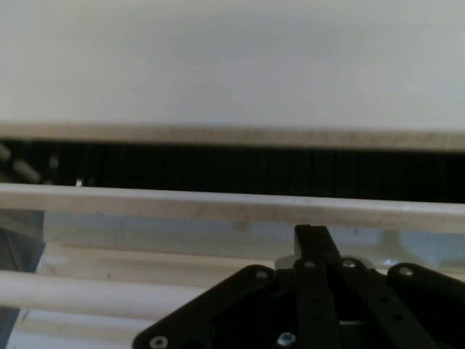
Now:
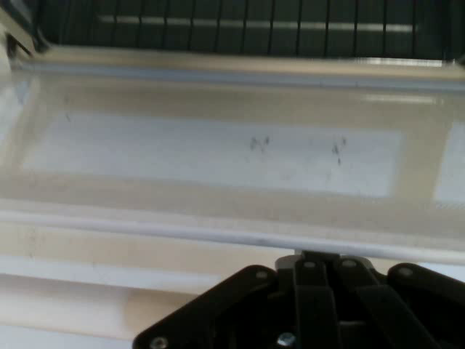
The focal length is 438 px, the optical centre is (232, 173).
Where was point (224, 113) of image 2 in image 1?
hidden
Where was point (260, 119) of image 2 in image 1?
hidden
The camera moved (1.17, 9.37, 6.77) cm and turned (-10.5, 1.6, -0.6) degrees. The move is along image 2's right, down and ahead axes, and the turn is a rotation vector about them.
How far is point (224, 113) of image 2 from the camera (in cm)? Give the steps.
Same point in image 1: hidden, so can't triangulate
Estimated depth ≈ 42.4 cm
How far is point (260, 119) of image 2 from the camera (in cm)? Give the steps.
Same point in image 1: hidden, so can't triangulate
Estimated depth ≈ 42.2 cm
